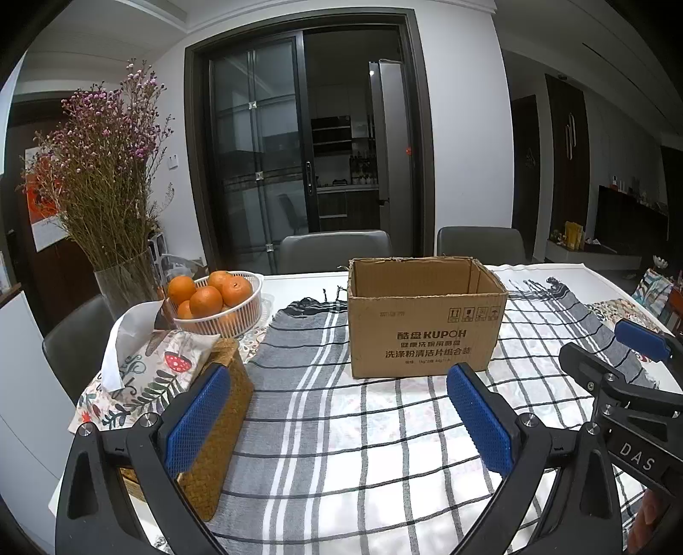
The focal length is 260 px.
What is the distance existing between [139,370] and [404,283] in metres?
0.43

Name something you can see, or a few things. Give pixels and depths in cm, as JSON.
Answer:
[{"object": "open brown cardboard box", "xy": [424, 318], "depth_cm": 33.6}, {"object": "woven tissue box", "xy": [229, 434], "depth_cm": 28.1}]

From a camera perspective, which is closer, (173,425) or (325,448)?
(173,425)

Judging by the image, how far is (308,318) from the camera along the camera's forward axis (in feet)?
1.87

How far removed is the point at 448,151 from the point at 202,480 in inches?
67.41

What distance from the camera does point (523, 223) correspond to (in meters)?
2.58

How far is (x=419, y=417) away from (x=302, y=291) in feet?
1.56

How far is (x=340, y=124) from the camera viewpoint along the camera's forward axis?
9.797 feet

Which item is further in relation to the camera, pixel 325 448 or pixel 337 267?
pixel 337 267

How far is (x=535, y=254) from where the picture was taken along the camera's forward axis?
2.46 m

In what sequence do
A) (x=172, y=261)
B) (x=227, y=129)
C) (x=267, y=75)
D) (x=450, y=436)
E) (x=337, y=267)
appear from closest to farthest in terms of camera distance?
(x=450, y=436) < (x=337, y=267) < (x=267, y=75) < (x=227, y=129) < (x=172, y=261)

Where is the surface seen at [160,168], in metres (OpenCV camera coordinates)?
(-1.248, -0.854, 1.387)

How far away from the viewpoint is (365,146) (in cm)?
327.7

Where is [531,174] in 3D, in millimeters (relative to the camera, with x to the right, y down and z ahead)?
(2279, -1363, 2248)

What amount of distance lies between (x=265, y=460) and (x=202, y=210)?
66.21 inches

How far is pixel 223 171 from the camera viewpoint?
60.03 inches

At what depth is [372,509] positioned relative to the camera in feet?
0.69

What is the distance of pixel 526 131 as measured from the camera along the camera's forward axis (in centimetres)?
207.9
